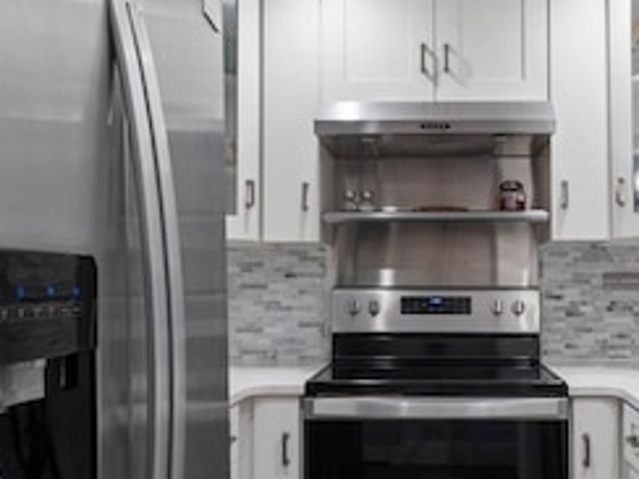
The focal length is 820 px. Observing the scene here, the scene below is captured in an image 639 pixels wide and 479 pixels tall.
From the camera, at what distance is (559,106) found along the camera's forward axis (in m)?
2.79

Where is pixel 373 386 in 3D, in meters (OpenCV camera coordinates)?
(0.17, 0.46, 2.52)

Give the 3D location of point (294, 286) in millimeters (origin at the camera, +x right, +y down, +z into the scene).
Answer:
(-82, 187, 3189)

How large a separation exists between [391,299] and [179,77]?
2.00 meters

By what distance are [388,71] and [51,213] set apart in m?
2.21

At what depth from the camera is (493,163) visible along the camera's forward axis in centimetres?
309

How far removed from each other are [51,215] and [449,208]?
2392 millimetres

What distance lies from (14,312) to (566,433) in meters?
2.02

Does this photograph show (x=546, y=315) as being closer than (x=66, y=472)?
No

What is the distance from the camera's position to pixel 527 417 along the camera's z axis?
7.85 ft

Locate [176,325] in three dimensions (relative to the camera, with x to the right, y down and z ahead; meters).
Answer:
(-0.15, 0.10, 0.91)

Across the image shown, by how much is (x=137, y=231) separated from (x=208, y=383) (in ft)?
1.20

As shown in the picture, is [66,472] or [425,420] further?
[425,420]

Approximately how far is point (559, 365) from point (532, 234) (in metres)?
0.50

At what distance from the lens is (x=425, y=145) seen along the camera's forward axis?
3.00 meters

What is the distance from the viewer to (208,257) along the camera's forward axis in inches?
48.5

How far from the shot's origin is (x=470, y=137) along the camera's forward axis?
2795mm

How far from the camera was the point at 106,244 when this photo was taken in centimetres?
86

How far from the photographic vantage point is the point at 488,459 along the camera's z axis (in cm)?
239

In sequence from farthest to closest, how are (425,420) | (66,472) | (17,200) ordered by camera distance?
(425,420) > (66,472) > (17,200)

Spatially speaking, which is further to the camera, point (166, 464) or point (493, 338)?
point (493, 338)

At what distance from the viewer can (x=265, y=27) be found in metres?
2.91

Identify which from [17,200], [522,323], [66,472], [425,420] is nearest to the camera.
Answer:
[17,200]
